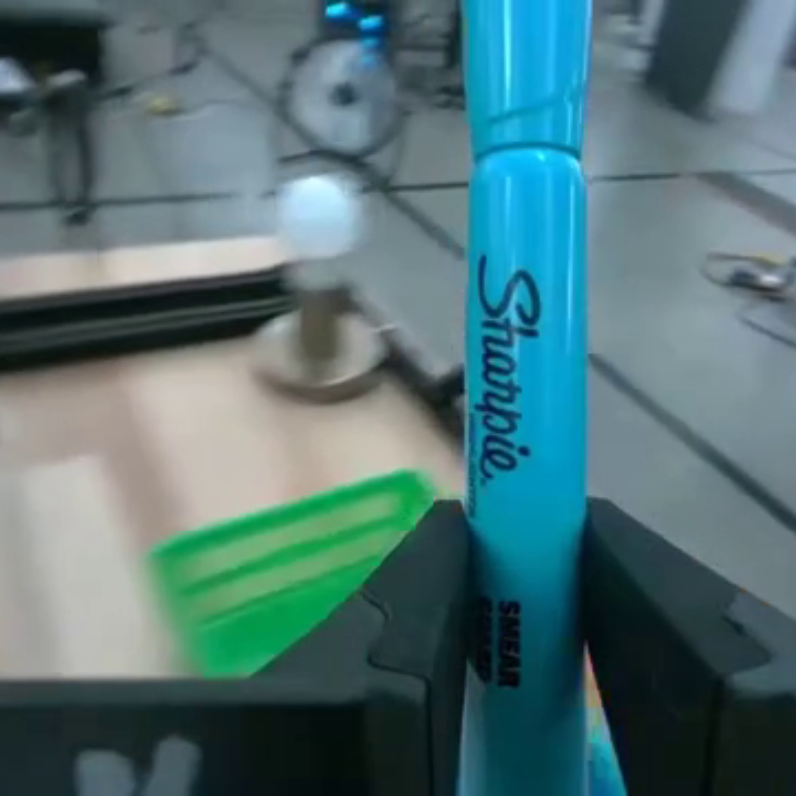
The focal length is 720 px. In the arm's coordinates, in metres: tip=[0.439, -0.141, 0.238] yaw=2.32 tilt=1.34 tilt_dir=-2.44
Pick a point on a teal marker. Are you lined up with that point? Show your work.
Teal marker: at (522, 332)
Going straight down, the gripper lands at: (524, 525)
Error right in the picture ≈ -0.010 m
Error up in the picture ≈ 0.000 m
Picture right, in the arm's axes = (cos(yaw), sin(yaw)) = (cos(2.32), sin(2.32)) = (-0.681, 0.732)
Picture up, in the arm's axes = (-sin(yaw), cos(yaw)) = (-0.732, -0.681)
Move = error right · picture right + error up · picture up = -0.010 · (-0.681, 0.732) + 0.000 · (-0.732, -0.681) = (0.007, -0.007) m
Target = tip + move = (0.439, -0.141) + (0.007, -0.007) = (0.446, -0.148) m
Length of the move = √(0.007² + (-0.007)²) = 0.010 m
Lined up (within 0.02 m)? 0.010 < 0.02, so yes
